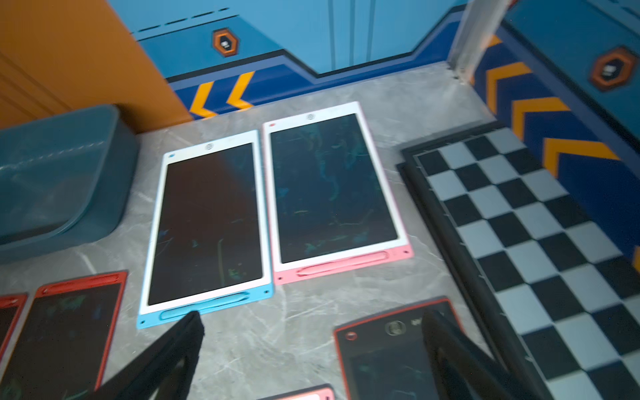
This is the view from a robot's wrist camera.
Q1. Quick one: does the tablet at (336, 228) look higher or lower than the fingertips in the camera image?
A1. The tablet at (336, 228) is higher in the camera image.

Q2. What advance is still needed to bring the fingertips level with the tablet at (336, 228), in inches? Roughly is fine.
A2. Approximately 8 inches.

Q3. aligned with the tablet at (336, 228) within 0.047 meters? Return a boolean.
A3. false

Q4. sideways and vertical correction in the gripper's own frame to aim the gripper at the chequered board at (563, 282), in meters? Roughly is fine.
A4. Go 0.26 meters to the right and 0.09 meters down.

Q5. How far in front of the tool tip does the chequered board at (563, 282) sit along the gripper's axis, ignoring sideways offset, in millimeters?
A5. 111 millimeters along the approach axis.

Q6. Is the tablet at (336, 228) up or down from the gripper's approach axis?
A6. In the gripper's own frame, pointing straight at the tablet at (336, 228) requires the gripper to move down.

